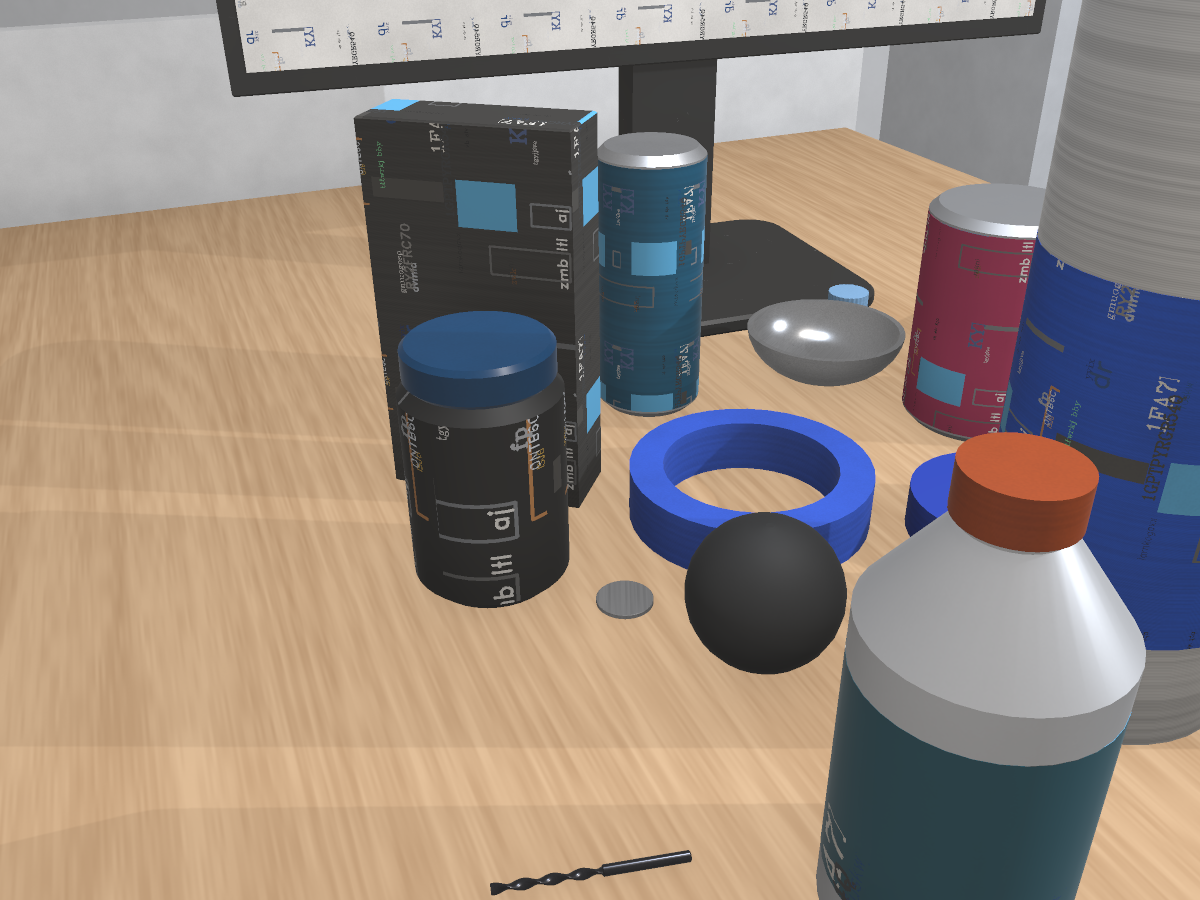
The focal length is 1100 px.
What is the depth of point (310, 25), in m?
0.58
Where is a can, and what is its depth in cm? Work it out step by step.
Location: (650, 270)
Opposite edges: (652, 132), (652, 416)
Apparent span = 416 - 132 = 284 px
Actual span: about 13.9 cm
Depth = focal length * actual span / apparent span = 1100 * 13.9 / 284 = 53.8 cm
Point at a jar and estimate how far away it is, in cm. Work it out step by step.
Location: (484, 456)
Opposite edges: (476, 311), (488, 607)
Apparent span = sqrt((488 - 476)^2 + (607 - 311)^2) = 296 px
Actual span: about 11.3 cm
Depth = focal length * actual span / apparent span = 1100 * 11.3 / 296 = 42.0 cm
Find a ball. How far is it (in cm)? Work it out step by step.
Location: (765, 593)
Opposite edges: (707, 535), (822, 650)
Apparent span = sqrt((822 - 707)^2 + (650 - 535)^2) = 163 px
Actual span: about 5.5 cm
Depth = focal length * actual span / apparent span = 1100 * 5.5 / 163 = 37.1 cm
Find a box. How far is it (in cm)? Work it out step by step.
Location: (488, 238)
Opposite edges: (376, 304), (598, 302)
Apparent span = sqrt((598 - 376)^2 + (304 - 302)^2) = 222 px
Actual span: about 9.5 cm
Depth = focal length * actual span / apparent span = 1100 * 9.5 / 222 = 47.1 cm
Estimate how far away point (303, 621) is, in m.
0.42
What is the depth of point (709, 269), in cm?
72.4
